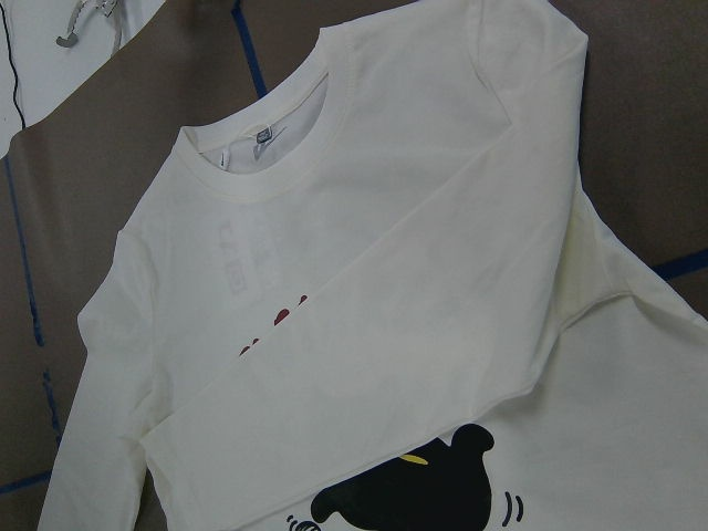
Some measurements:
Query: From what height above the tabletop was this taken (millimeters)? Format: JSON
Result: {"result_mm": 345}
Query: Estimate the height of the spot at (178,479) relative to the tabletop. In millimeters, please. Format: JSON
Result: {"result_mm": 0}
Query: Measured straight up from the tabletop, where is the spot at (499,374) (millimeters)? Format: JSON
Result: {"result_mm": 16}
